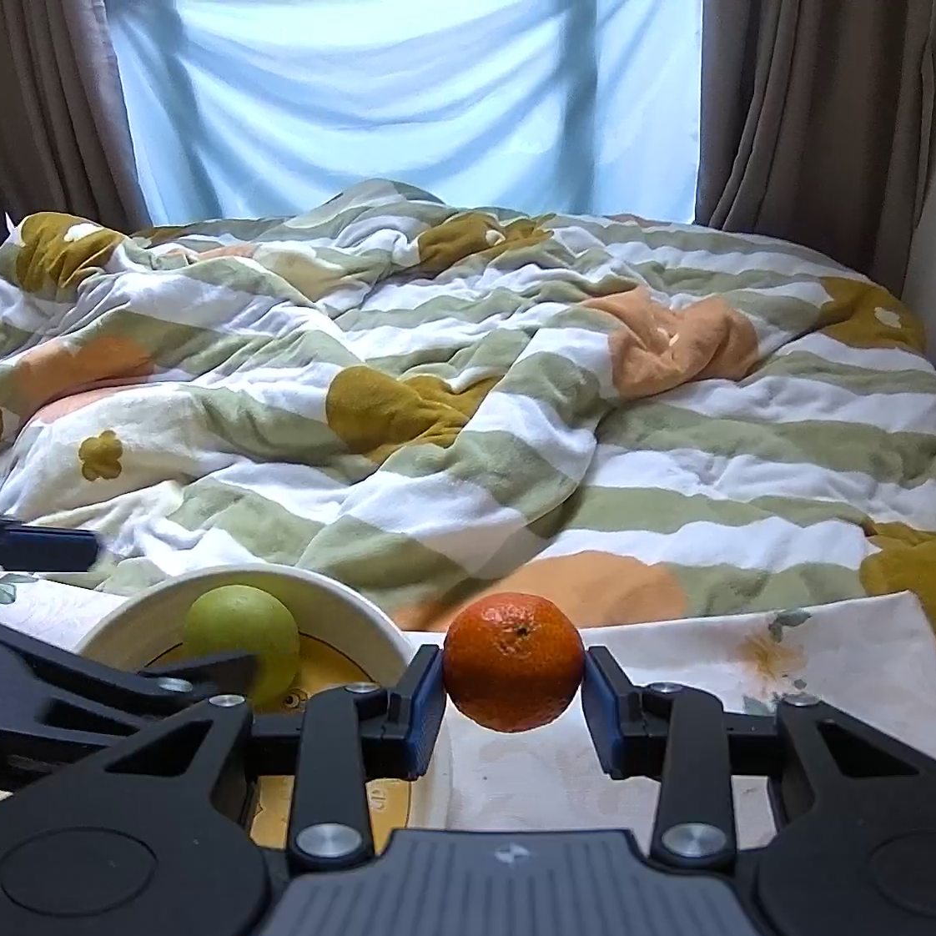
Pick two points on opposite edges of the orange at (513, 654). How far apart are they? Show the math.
True size ≈ 3.2 cm
Opposite edges: (513, 592), (513, 732)
Size in pixels = 732 − 592 = 140 px
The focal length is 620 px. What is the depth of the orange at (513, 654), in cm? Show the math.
Depth = focal length × true size ÷ size in pixels = 620 × 3.2 ÷ 140 = 14.2 cm
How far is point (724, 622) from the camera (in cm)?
27.9
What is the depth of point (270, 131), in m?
1.133
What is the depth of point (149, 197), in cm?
116.4
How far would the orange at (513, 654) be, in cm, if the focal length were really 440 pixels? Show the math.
Depth = focal length × true size ÷ size in pixels = 440 × 3.2 ÷ 140 = 10.1 cm
